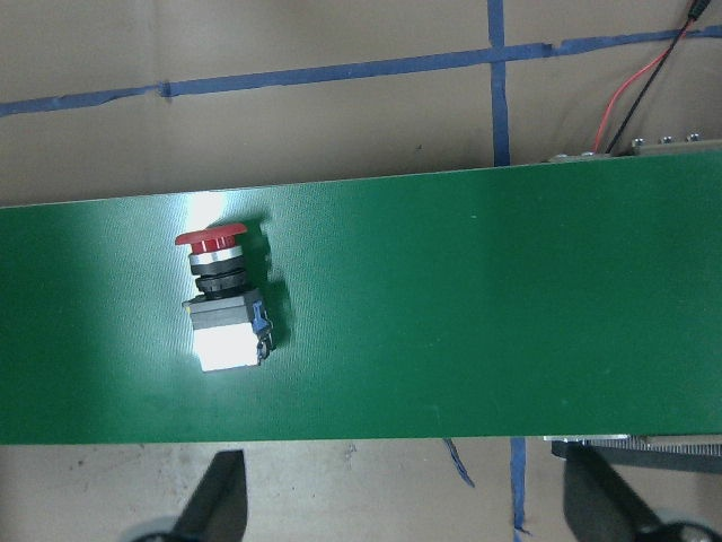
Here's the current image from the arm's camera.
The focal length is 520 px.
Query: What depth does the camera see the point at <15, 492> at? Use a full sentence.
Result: Along the camera's viewing axis, the point at <15, 492> is 16.4 in out.
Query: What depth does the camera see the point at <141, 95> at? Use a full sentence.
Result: Along the camera's viewing axis, the point at <141, 95> is 15.0 in out.
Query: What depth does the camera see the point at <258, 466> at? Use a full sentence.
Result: Along the camera's viewing axis, the point at <258, 466> is 15.4 in out.
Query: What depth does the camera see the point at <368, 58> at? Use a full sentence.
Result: Along the camera's viewing axis, the point at <368, 58> is 14.2 in out.
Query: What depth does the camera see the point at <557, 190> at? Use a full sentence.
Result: Along the camera's viewing axis, the point at <557, 190> is 11.2 in out.
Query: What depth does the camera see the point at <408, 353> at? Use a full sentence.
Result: Along the camera's viewing axis, the point at <408, 353> is 11.8 in out.
